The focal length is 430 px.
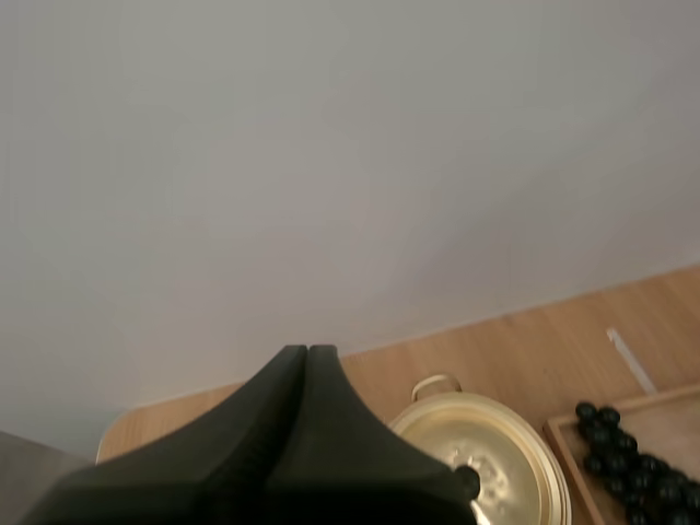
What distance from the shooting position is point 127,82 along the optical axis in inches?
10.09

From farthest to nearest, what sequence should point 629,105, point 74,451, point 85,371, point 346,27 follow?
point 74,451, point 85,371, point 629,105, point 346,27

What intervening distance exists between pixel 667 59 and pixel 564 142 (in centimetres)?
8.9

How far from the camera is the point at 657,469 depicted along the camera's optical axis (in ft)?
1.278

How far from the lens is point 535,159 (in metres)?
0.374

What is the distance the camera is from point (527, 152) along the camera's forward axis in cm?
36.6

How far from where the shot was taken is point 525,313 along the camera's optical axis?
0.568m

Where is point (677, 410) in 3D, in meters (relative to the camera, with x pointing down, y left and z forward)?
(0.160, -0.343, 0.452)

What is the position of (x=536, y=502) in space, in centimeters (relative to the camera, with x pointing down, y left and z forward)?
(21.3, -15.8, 37.2)

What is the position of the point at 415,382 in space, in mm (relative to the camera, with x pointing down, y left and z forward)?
(152, -72, 536)

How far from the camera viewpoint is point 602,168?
1.309 ft

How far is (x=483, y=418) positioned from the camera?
1.378 ft

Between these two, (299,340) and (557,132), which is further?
(299,340)

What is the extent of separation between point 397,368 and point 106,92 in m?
0.433

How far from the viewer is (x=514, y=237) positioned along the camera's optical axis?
0.453m

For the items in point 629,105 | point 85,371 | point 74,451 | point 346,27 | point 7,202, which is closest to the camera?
point 346,27

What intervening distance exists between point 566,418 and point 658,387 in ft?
0.406

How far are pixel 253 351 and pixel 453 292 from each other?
0.255 metres

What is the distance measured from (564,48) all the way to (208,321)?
409 mm

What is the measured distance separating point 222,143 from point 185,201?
0.205ft

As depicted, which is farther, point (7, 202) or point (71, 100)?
point (7, 202)

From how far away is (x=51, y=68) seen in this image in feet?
0.796

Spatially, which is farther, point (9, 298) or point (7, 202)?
point (9, 298)
